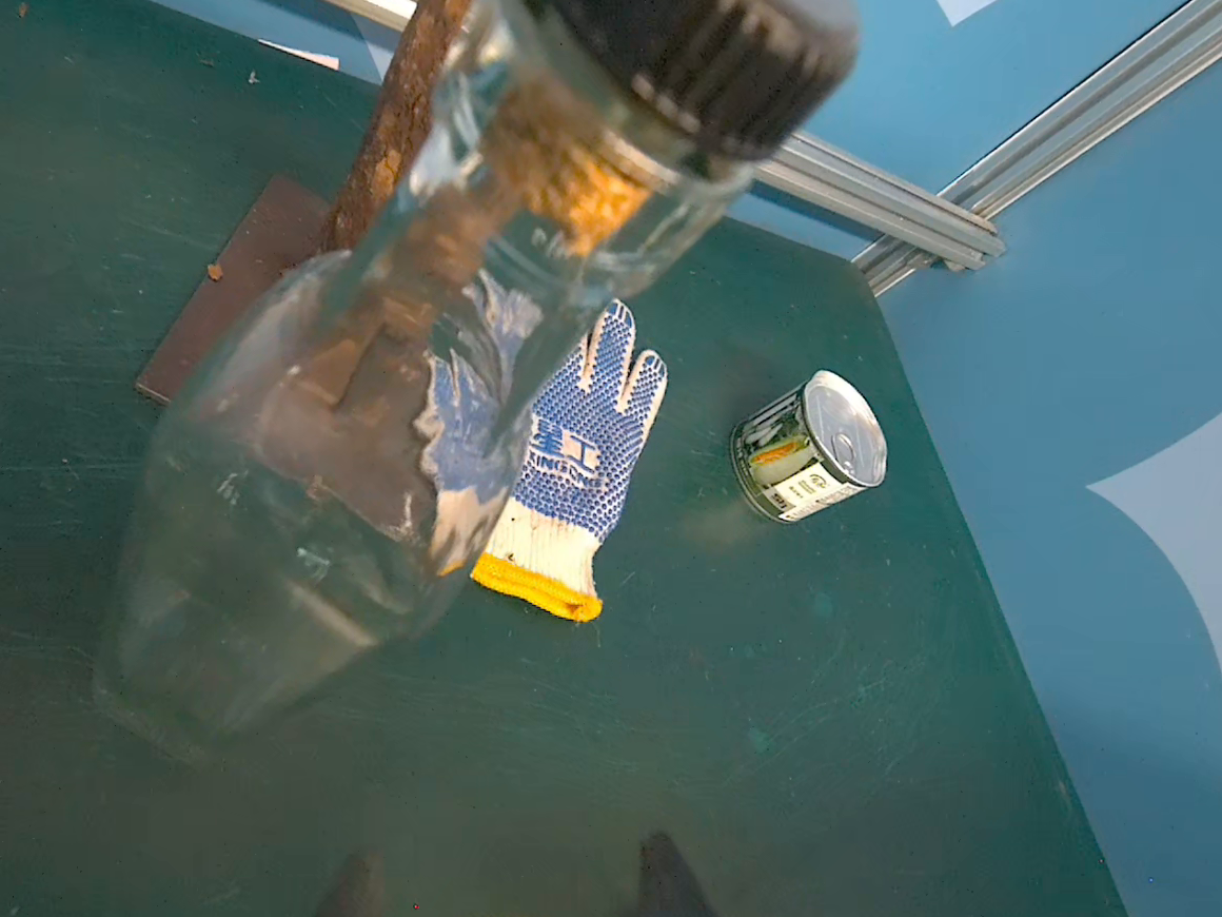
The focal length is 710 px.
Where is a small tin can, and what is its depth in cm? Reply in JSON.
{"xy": [811, 442], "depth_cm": 41.5}
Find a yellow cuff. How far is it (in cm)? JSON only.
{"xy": [503, 573], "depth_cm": 32.8}
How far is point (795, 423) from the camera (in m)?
0.421
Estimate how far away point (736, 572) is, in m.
0.424
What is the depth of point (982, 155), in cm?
59.3
